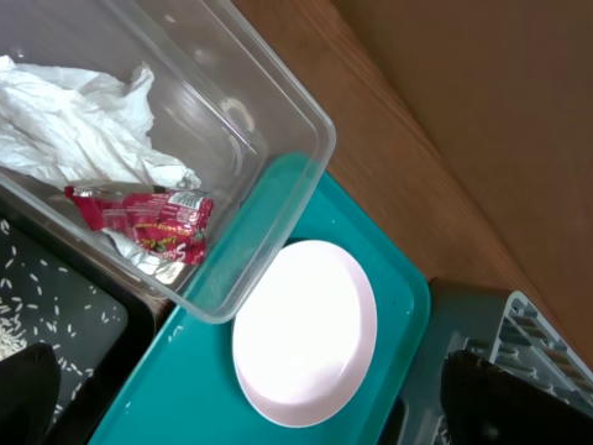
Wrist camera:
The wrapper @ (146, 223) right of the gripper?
No.
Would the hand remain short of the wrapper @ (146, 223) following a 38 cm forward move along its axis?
No.
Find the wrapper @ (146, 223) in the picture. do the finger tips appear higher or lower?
Lower.
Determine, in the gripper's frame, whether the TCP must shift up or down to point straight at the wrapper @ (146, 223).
Down.
